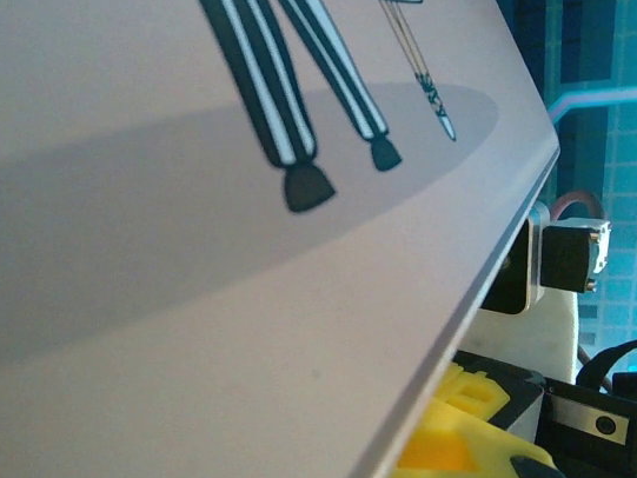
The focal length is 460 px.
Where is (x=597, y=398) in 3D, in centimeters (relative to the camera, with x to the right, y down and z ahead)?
(9.6, 5.5, 15.3)

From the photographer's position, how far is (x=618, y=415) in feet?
0.484

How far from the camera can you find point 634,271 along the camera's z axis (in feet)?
1.853

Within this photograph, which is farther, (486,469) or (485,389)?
(485,389)

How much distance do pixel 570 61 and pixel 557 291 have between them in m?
0.453

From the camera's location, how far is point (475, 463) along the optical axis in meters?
0.060

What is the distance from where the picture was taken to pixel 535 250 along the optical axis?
163mm

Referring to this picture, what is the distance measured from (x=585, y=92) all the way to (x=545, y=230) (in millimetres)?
449

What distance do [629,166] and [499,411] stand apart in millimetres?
525

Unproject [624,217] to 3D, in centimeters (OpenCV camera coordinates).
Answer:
(37.7, -2.7, 54.5)

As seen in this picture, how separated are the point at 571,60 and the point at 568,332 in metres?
0.458

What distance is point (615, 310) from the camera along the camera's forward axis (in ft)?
1.936

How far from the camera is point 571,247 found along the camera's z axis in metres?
0.160

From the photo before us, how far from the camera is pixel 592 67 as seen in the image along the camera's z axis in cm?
50.2

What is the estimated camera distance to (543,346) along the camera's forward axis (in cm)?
17.2

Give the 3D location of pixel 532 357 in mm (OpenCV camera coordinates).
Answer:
(83, 46, 173)

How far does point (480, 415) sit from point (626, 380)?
0.125 meters

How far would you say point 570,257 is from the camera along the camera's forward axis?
161 millimetres
